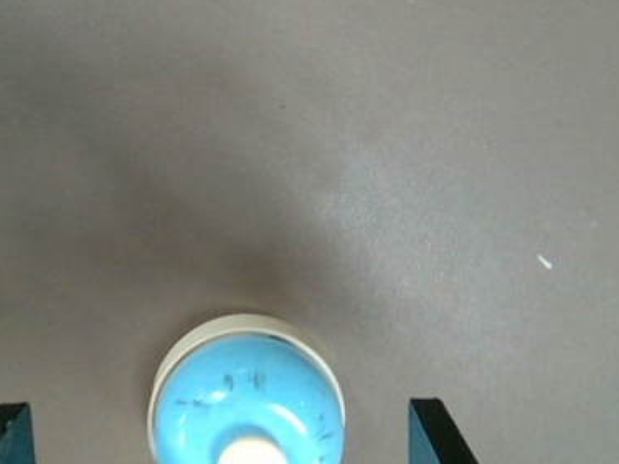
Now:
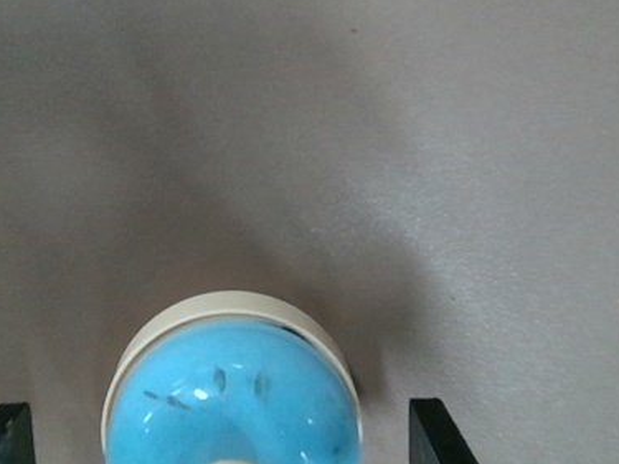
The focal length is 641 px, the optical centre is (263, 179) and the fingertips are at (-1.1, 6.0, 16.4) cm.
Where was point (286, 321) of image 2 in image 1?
[271, 331]
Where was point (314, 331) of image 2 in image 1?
[293, 333]
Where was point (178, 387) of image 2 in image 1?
[200, 393]
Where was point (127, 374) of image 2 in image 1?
[163, 388]
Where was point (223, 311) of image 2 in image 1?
[225, 332]
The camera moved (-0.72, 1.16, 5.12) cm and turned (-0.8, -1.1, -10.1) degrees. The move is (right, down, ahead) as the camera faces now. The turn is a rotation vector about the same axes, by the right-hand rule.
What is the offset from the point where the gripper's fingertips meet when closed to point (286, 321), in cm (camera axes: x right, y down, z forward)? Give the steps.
Same point in image 1: (271, 331)
Lens distortion: small
Corrected for the turn = (271, 331) rotated by (0.8, 1.1, 10.1) degrees = (257, 322)
Disparity in x = 257 - 286 = -29 px
Pixels from centre = 257 - 263 = -6 px
Depth = (focal length * move right - pixels from centre * move ahead) / disparity = (641 * (-0.72) - (-6) * 5.12) / (-29) = (-461.52 - (-30.72)) / (-29) = -430.8 / (-29) = 14.9 cm
Right of the camera = (x - centre x) * depth / focal length = (286 - 263) * 14.9 / 641 = 0.5 cm
Down from the camera = (y - centre y) * depth / focal length = (321 - 179) * 14.9 / 641 = 3.3 cm
Offset = (right, down, depth) - fingertips = (0.5, 3.3, 14.9) - (-1.1, 6.0, 16.4) = (1.6, -2.7, -1.5) cm
Between the fingers? no
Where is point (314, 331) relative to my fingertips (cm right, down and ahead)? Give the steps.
Same point in image 1: (293, 333)
Lens distortion: small
Corrected for the turn = (293, 333) rotated by (0.8, 1.1, 10.1) degrees = (279, 328)
Disparity in x = 279 - 314 = -35 px
Pixels from centre = 279 - 263 = 16 px
Depth = (focal length * move right - pixels from centre * move ahead) / disparity = (641 * (-0.72) - 16 * 5.12) / (-35) = (-461.52 - 81.92) / (-35) = -543.44 / (-35) = 15.5 cm
Right of the camera = (x - centre x) * depth / focal length = (314 - 263) * 15.5 / 641 = 1.2 cm
Down from the camera = (y - centre y) * depth / focal length = (331 - 179) * 15.5 / 641 = 3.7 cm
Offset = (right, down, depth) - fingertips = (1.2, 3.7, 15.5) - (-1.1, 6.0, 16.4) = (2.3, -2.3, -0.9) cm
Between the fingers? no
